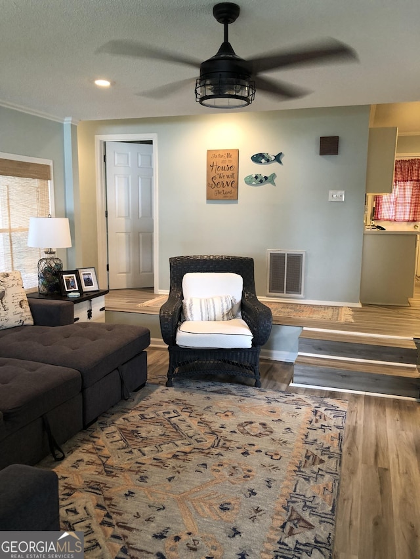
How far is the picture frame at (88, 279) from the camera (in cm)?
440.2
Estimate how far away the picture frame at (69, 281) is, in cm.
423.0
